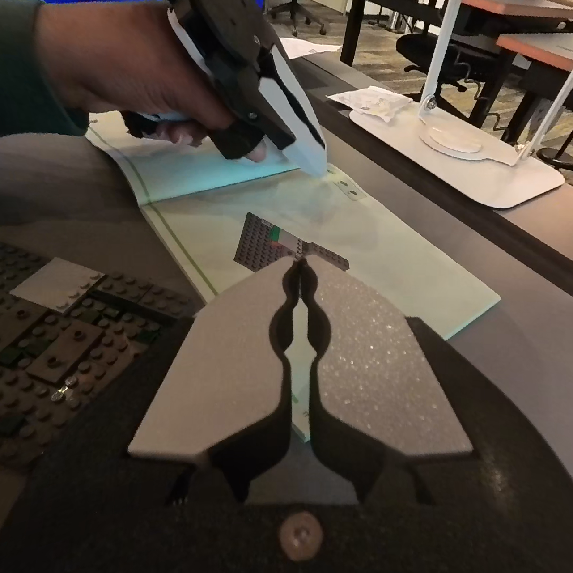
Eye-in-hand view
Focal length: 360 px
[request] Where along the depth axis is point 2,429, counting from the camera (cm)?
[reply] Its depth is about 15.0 centimetres.
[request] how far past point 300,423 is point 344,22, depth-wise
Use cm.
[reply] Looks like 428.6 centimetres.
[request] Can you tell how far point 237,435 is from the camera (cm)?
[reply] I'd estimate 6.7 centimetres.
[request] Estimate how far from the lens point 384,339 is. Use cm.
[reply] Maybe 8.8 centimetres.
